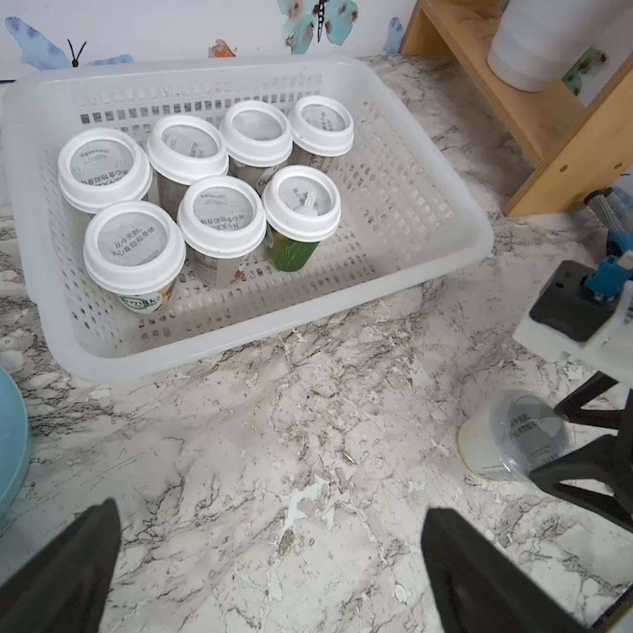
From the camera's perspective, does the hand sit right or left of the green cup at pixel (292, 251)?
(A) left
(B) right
A

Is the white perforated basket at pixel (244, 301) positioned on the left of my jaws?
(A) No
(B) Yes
B

